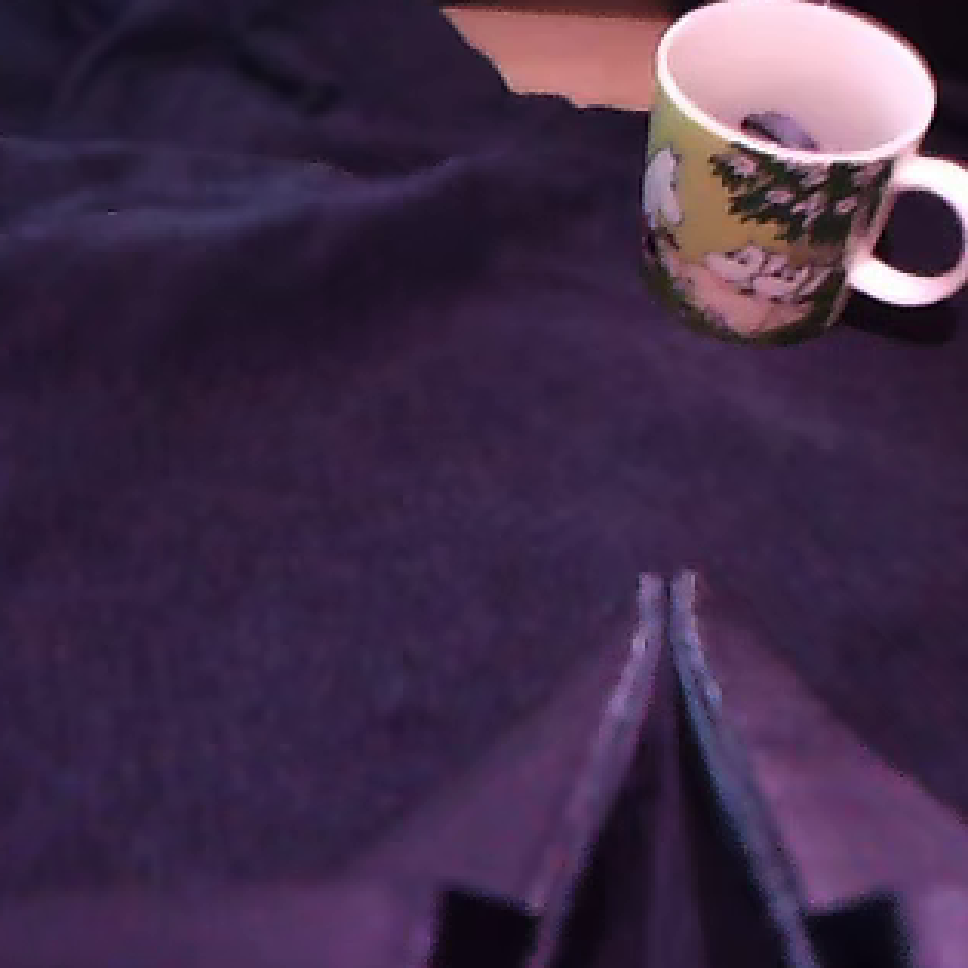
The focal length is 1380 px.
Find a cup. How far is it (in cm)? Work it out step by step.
Pixel: (779, 170)
Edge pixels: (661, 45), (921, 305)
Size in the image = sqrt((921 - 661)**2 + (305 - 45)**2) = 368 px
Physical size ~ 11.2 cm
Depth = focal length * physical size / size in the image = 1380 * 11.2 / 368 = 42.0 cm
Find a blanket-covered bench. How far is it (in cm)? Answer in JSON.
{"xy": [232, 487], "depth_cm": 34.9}
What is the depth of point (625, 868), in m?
0.093
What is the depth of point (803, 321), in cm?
43.2
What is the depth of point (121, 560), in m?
0.324
